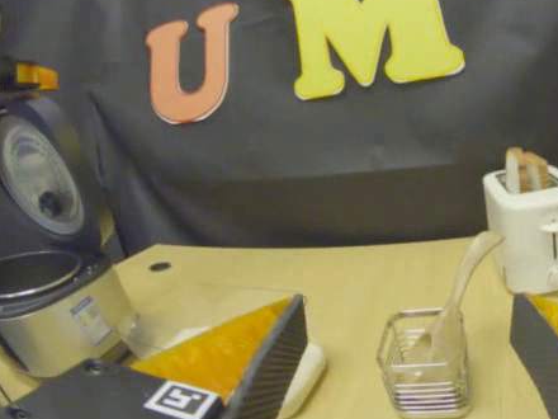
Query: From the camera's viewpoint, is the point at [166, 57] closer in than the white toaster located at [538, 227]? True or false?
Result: False
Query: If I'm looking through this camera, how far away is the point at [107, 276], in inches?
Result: 21.1
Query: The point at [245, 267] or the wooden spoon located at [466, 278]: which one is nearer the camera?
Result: wooden spoon located at [466, 278]
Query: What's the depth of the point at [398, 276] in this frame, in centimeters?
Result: 68.7
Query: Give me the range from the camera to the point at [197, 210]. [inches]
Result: 43.2
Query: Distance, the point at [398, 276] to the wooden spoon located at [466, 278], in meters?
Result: 0.319
